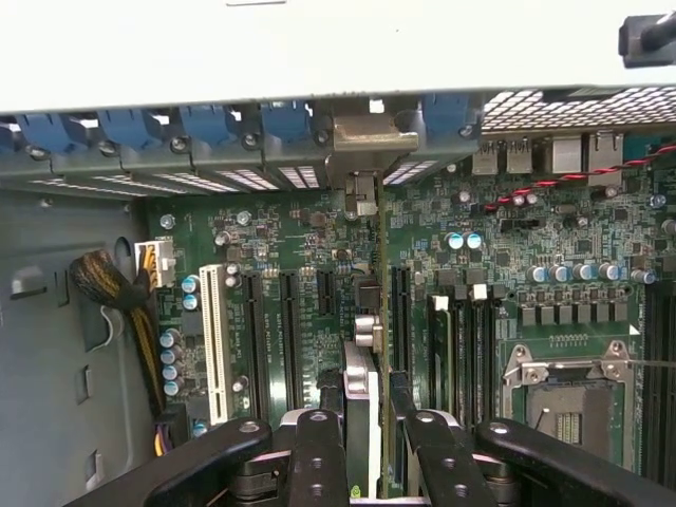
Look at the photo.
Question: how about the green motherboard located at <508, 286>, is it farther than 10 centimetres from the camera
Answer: yep

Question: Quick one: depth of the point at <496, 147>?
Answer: approx. 21.0 centimetres

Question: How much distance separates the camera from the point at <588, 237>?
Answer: approx. 22.9 centimetres

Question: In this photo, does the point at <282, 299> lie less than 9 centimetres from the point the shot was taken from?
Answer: nope

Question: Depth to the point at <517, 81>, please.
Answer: approx. 7.6 centimetres

